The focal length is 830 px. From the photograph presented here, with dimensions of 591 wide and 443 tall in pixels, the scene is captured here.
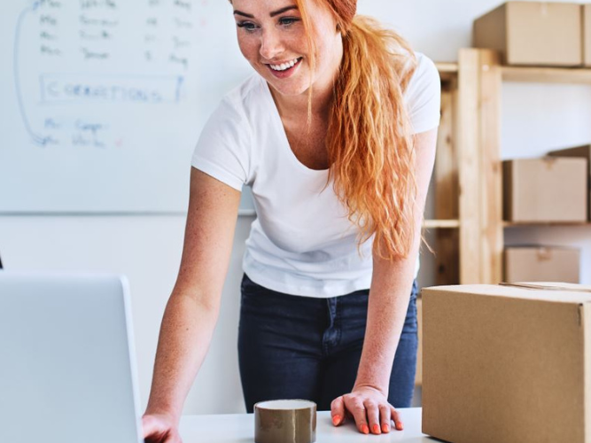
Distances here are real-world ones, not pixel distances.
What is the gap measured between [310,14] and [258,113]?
0.20m

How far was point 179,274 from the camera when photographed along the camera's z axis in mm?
1227

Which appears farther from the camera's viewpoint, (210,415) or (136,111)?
(136,111)

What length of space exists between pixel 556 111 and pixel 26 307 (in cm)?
252

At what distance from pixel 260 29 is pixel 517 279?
1.61 m

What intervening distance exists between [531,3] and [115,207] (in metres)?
1.43

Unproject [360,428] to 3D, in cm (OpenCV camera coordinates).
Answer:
(8, 26, 104)

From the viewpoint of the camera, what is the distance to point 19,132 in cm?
265

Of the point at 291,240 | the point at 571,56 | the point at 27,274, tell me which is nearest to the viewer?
the point at 27,274

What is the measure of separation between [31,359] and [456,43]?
236 centimetres

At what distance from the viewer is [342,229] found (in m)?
1.40

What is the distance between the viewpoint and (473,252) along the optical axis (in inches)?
101

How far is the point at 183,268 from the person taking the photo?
4.04 feet

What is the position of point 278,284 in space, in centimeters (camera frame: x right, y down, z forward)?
(-3, 11, 147)

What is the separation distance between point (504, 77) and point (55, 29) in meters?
1.44

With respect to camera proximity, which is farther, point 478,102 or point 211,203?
point 478,102

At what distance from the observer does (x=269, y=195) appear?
1356mm

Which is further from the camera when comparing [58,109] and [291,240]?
[58,109]

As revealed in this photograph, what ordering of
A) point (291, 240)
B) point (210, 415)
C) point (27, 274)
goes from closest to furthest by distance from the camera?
point (27, 274) → point (210, 415) → point (291, 240)

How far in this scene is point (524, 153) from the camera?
9.45ft

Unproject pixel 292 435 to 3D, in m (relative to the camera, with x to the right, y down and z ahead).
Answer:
(0.00, 0.24, 0.95)

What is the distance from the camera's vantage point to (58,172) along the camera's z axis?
2.66 meters

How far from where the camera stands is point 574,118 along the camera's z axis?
2907 mm
